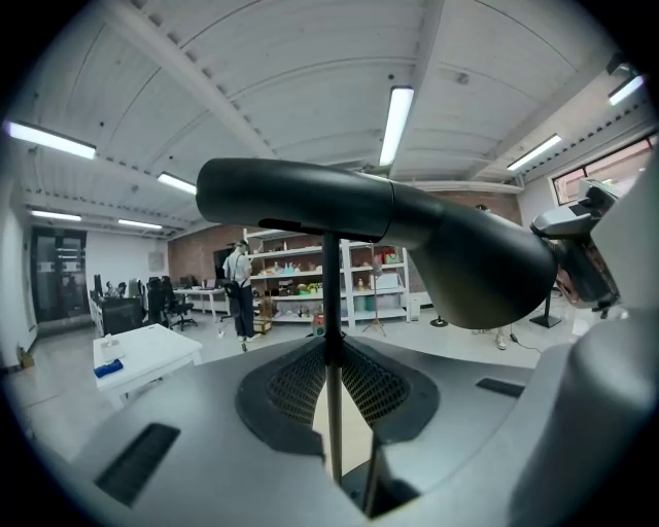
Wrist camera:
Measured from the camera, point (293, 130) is 1.59 m away.
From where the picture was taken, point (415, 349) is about 1.58 m away.
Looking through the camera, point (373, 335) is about 2.13 m away.
